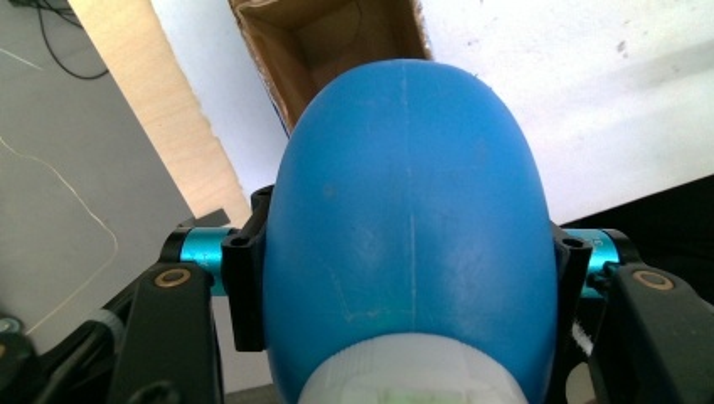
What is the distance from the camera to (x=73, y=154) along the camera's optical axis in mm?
1009

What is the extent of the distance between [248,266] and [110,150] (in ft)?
3.758

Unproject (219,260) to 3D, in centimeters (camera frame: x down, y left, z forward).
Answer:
(1.4, 3.3, 8.7)

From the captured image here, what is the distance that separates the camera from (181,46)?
0.375m

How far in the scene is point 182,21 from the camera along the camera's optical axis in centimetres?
36.6

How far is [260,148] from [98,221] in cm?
95.1

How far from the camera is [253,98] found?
1.271 feet

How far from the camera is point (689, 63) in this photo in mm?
354

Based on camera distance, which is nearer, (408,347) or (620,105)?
(408,347)

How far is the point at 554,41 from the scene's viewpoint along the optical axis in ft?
1.154

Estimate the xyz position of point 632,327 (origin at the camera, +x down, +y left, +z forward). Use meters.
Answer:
(0.021, -0.047, 0.062)

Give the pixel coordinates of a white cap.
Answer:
[404,376]

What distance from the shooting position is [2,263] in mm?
1141

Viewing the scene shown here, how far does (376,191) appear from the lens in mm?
71

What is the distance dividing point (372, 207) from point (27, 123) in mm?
1304

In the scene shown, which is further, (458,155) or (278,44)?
(278,44)

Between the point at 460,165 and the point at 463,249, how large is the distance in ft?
0.055

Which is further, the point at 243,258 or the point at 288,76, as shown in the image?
the point at 288,76
